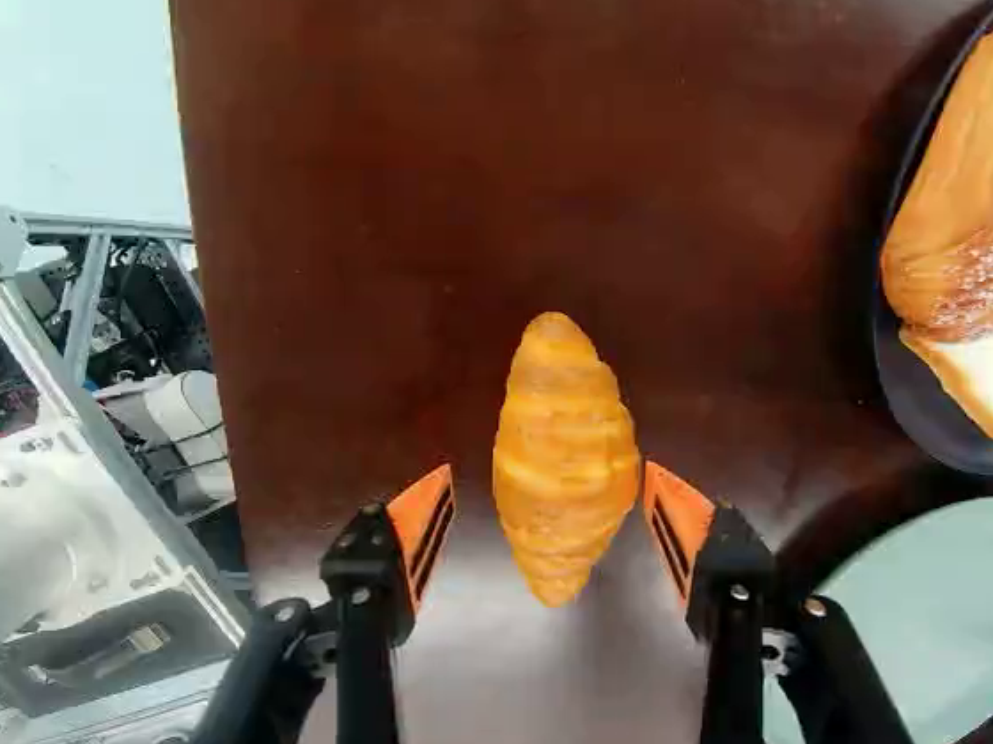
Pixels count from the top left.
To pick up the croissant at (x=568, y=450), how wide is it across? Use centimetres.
around 6.6 centimetres

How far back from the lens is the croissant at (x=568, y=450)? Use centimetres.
around 17.3 centimetres

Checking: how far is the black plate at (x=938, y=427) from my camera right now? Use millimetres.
around 242 millimetres

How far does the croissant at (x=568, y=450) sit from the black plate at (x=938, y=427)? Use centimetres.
around 22.9 centimetres

